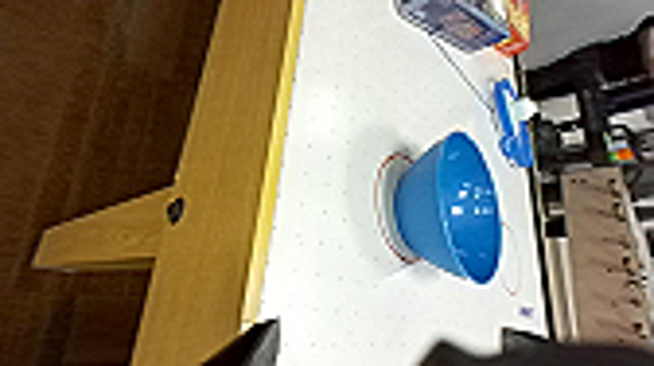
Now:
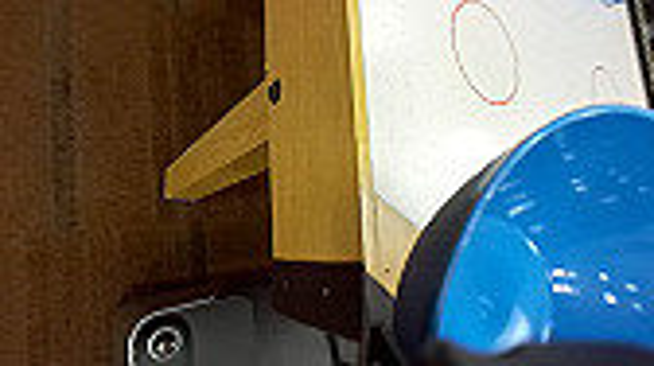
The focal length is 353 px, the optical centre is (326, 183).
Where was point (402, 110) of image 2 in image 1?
[310, 271]
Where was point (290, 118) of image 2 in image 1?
[181, 252]
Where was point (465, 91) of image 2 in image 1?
[381, 247]
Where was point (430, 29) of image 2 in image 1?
[355, 180]
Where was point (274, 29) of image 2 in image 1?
[194, 141]
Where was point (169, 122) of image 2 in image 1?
[70, 174]
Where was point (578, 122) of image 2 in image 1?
moved
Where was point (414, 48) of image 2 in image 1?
[335, 200]
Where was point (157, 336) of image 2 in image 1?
out of view
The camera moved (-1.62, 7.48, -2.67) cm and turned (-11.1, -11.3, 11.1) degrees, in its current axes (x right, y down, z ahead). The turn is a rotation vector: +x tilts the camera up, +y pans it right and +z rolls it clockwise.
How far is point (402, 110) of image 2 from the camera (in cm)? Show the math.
Match in image 1: (310, 271)
Lens distortion: small
With the camera's turn undone = (310, 271) rotated by (11.1, 11.3, -11.1) degrees = (390, 196)
Disparity in y = 196 − 110 = 86 px
Pixels from centre = 196 − 183 = 13 px
Depth = (focal length × move down − pixels from centre × move ahead) / disparity = (353 × 7.48 − 13 × (-2.67)) / 86 = (2640.44 − (-34.71)) / 86 = 2675.15 / 86 = 31.1 cm
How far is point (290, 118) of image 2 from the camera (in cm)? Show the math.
Match in image 1: (181, 252)
Lens distortion: small
With the camera's turn undone = (181, 252) rotated by (11.1, 11.3, -11.1) degrees = (267, 199)
Disparity in y = 199 − 118 = 81 px
Pixels from centre = 199 − 183 = 16 px
Depth = (focal length × move down − pixels from centre × move ahead) / disparity = (353 × 7.48 − 16 × (-2.67)) / 81 = (2640.44 − (-42.72)) / 81 = 2683.16 / 81 = 33.1 cm
